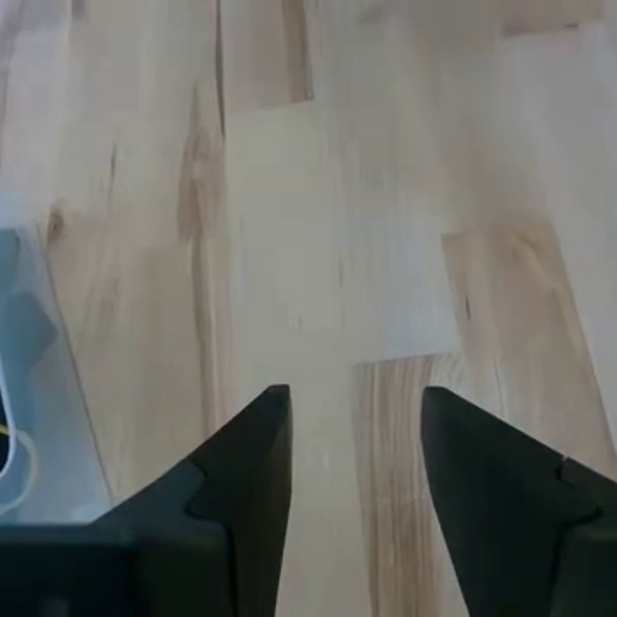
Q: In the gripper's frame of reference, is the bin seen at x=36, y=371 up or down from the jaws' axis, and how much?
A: Down 0.047 meters.
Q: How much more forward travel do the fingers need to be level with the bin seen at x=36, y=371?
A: About 0.115 meters.
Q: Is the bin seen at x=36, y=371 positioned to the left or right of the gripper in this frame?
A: Left.
